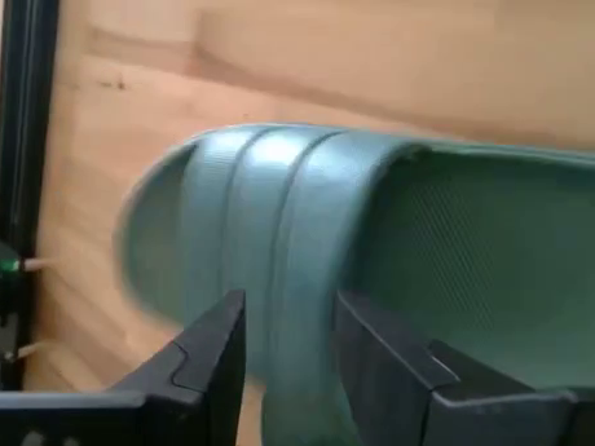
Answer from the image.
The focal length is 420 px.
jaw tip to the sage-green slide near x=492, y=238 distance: 3.4 in
